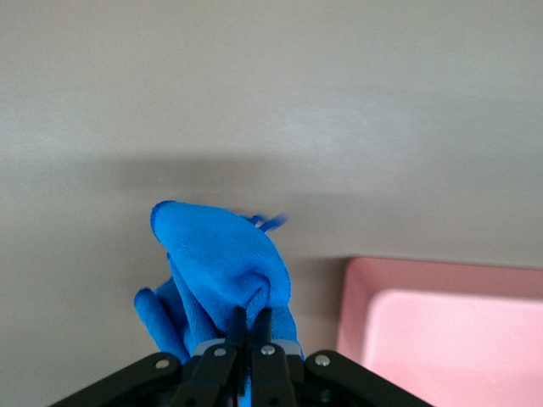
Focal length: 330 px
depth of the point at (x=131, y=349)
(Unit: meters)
0.312 m
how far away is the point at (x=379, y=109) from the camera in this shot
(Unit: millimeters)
277 mm
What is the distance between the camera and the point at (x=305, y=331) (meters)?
0.310 m
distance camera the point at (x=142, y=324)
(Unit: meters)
0.308 m
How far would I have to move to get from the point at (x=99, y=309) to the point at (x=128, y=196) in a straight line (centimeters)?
11.2 cm
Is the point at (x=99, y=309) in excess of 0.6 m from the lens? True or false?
false
